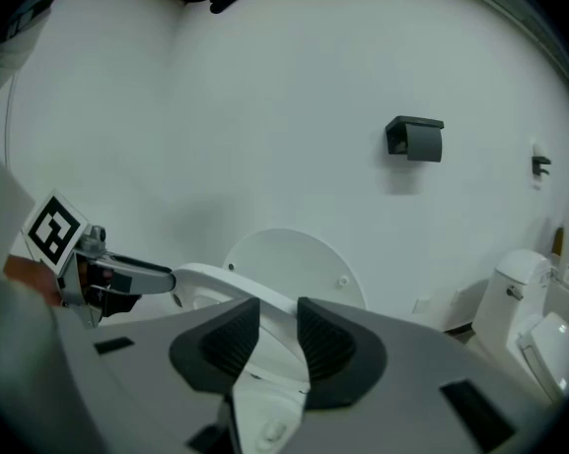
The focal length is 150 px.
measured depth of the point at column 216, row 251 ... 684 millimetres
camera depth of the point at column 331, row 283 ... 255 millimetres
the point at column 340, row 192 depth estimate ... 499 millimetres
measured distance the point at column 359, row 129 to the point at column 340, row 192 ... 232 millimetres
camera range to the point at column 177, row 235 ... 710 millimetres
the point at column 250, row 267 depth ... 320 millimetres
